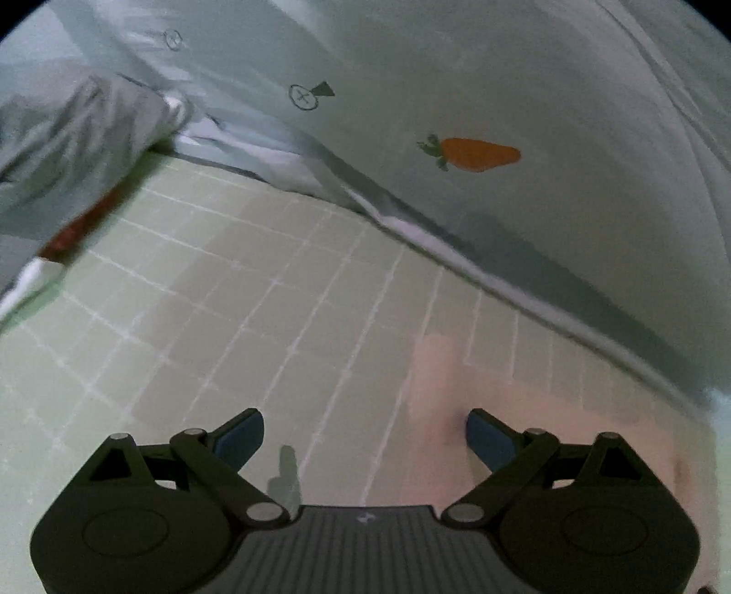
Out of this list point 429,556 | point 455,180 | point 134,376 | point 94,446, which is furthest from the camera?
point 455,180

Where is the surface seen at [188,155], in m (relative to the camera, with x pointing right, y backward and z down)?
(-0.200, -0.311, -0.198)

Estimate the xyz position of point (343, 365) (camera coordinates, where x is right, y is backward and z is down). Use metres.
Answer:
(-0.014, -0.218, 0.022)

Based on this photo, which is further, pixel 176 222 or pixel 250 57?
pixel 176 222

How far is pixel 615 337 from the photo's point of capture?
0.265 m

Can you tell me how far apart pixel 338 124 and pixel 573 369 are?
0.278m

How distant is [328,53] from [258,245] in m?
0.159

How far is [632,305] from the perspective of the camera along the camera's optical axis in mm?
230

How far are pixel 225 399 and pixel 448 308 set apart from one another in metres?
0.176

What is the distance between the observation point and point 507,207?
0.219 meters

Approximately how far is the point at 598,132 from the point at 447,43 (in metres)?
0.102

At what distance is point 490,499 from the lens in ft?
0.206

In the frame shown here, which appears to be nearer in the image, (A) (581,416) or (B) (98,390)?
(B) (98,390)

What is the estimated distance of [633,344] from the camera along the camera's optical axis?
0.260 meters

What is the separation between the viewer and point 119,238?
0.785 ft

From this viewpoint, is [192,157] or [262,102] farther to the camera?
[192,157]

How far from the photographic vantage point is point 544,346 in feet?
0.859

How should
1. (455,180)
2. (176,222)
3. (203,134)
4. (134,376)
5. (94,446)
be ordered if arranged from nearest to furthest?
(94,446)
(134,376)
(455,180)
(176,222)
(203,134)

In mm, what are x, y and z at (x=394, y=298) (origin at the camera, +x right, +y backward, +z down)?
(21, -256, -25)

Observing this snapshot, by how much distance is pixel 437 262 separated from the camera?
0.288 meters

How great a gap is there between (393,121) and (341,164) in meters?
0.074

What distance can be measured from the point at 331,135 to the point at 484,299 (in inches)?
7.31

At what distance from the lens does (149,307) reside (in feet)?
0.691
